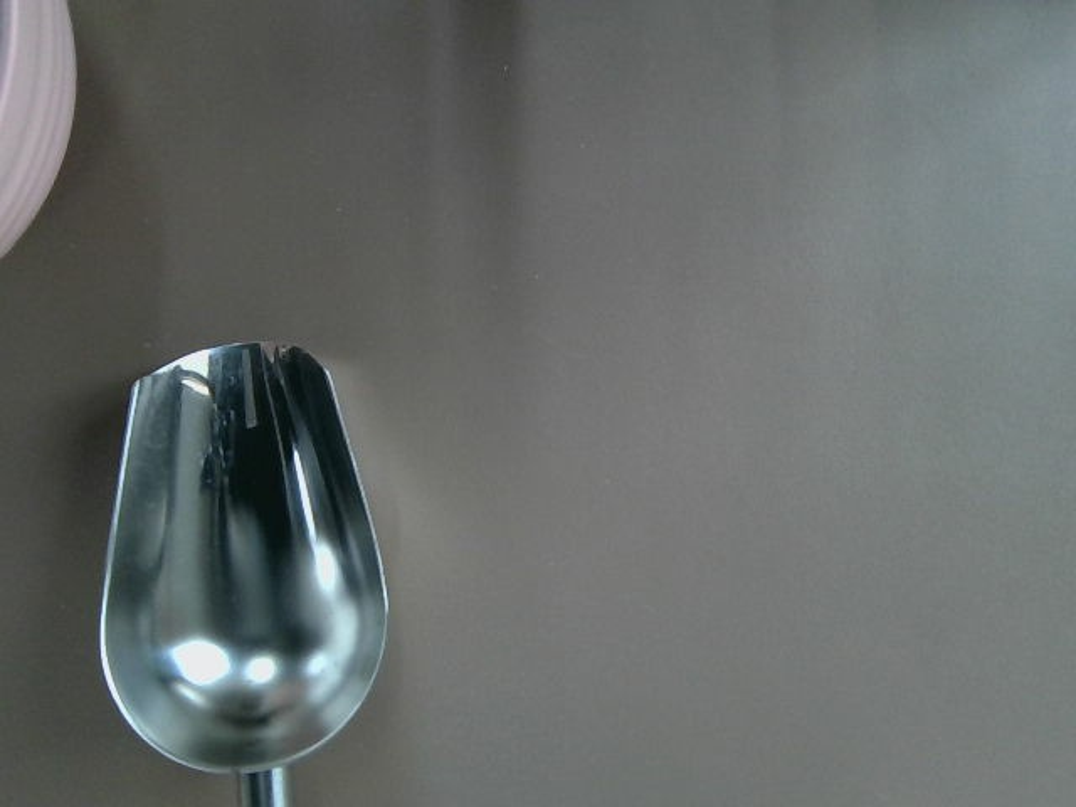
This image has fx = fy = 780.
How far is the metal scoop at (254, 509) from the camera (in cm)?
27.0
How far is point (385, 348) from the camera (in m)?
0.300
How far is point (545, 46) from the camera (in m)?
0.295
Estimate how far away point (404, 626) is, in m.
0.308
